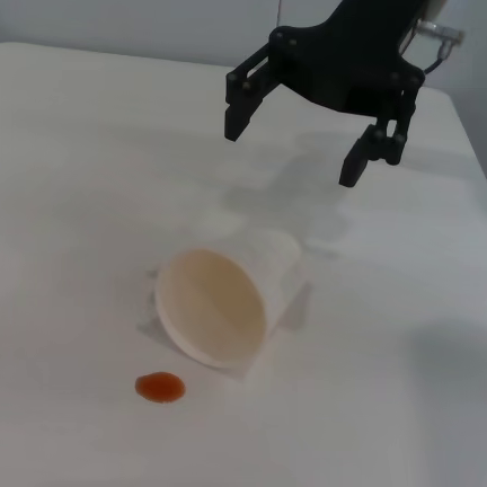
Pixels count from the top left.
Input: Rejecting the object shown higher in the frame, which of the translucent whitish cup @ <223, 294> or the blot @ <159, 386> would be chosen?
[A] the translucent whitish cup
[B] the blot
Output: [B]
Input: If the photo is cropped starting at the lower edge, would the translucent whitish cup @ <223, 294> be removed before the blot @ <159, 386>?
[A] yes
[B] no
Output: [B]
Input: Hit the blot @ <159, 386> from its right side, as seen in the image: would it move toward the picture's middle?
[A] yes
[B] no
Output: [B]
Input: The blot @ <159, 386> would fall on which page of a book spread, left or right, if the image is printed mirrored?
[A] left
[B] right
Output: [B]
